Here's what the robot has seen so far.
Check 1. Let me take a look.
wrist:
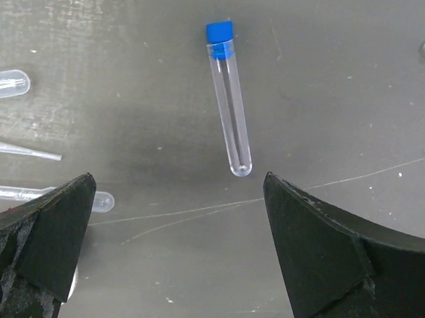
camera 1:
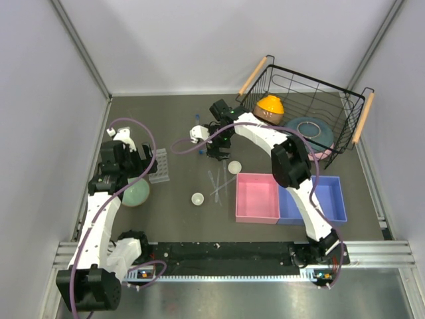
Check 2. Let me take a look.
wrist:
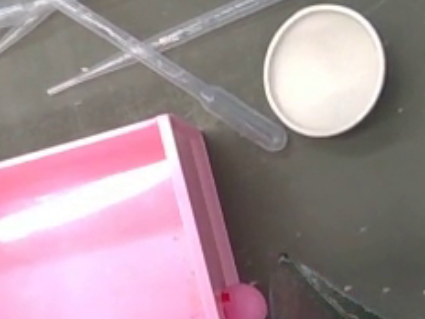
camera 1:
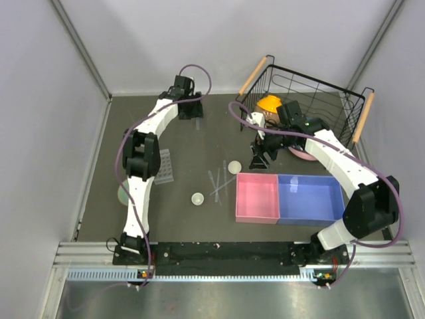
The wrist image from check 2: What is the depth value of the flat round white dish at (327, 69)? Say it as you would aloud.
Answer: Eleven inches
